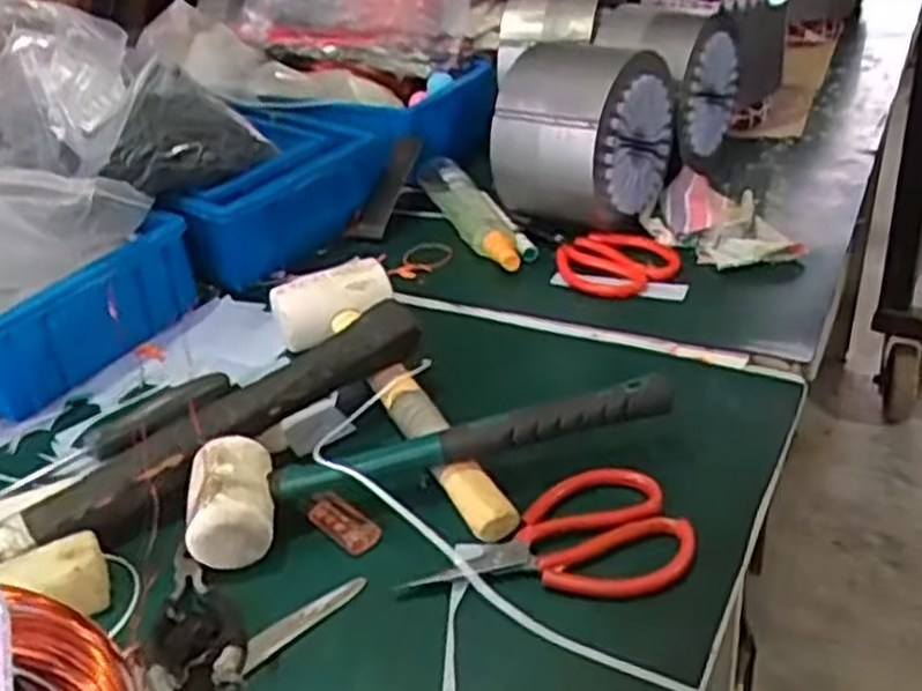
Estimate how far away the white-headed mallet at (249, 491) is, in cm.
53.9
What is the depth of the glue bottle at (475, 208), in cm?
83.6
